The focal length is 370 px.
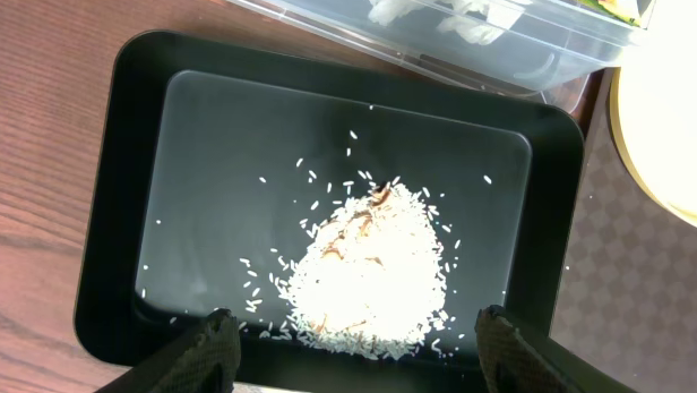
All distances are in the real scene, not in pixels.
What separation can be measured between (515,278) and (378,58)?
0.573 ft

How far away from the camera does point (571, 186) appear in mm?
219

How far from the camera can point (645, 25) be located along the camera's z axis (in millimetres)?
149

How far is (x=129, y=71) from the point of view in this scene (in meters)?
0.207

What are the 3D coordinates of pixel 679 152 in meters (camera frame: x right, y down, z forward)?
(0.232, -0.031, 0.251)

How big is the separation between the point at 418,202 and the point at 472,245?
0.048 metres

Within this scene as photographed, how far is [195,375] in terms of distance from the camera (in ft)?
0.233

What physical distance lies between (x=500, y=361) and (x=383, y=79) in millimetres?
172

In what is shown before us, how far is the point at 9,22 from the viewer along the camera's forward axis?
23.8 cm

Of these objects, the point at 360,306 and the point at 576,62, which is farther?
the point at 360,306

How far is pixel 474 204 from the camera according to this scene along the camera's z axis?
0.249 metres

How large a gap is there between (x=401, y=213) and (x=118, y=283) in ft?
0.604

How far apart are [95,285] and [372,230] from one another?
167 millimetres

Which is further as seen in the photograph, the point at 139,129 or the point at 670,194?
the point at 670,194

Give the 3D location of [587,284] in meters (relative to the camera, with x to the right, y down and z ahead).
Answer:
(0.169, 0.062, 0.254)

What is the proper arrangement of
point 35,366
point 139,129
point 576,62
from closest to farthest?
point 576,62 < point 139,129 < point 35,366

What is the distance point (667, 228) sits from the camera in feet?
0.837

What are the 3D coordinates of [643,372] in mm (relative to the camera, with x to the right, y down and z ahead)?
(212, 126, 258)

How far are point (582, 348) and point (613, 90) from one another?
0.592 ft

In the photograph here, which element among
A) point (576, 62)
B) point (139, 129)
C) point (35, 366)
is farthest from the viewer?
point (35, 366)

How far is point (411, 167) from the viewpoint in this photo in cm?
24.6

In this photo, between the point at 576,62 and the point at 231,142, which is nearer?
the point at 576,62

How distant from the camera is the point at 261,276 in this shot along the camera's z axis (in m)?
0.244
